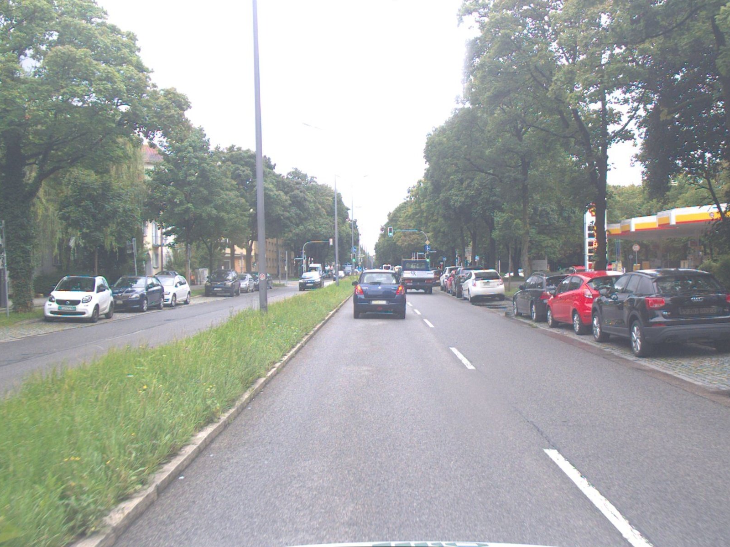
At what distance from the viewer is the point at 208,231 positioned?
52625mm

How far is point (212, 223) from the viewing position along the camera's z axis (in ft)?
161

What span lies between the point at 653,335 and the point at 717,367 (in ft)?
4.73

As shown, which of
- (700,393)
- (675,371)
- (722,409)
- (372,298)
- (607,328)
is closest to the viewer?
(722,409)

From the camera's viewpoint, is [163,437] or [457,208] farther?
[457,208]

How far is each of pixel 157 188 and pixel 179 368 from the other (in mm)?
43885

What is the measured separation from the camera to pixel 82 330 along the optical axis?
2191 centimetres

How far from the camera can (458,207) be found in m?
44.8

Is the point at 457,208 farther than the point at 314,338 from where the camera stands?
Yes

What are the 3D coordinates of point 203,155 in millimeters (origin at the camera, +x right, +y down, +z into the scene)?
(-10664, -7437, 49136)

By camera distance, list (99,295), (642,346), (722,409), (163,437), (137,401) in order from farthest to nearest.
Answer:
(99,295) → (642,346) → (722,409) → (137,401) → (163,437)

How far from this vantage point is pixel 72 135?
2539cm

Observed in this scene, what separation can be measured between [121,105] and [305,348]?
17379 millimetres

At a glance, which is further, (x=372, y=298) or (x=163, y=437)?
(x=372, y=298)

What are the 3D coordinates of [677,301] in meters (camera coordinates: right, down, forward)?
(5.46, 0.48, 12.69)

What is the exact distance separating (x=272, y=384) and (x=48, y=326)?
16.9 metres

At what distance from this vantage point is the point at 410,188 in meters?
72.8

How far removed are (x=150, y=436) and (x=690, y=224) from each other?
56734 mm

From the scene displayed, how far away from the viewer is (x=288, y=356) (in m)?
12.2

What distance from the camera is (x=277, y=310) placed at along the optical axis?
17724 millimetres

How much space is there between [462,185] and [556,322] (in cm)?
2537

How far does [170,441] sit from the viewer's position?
18.1ft

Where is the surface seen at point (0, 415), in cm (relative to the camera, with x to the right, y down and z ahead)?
(-254, 95, 524)
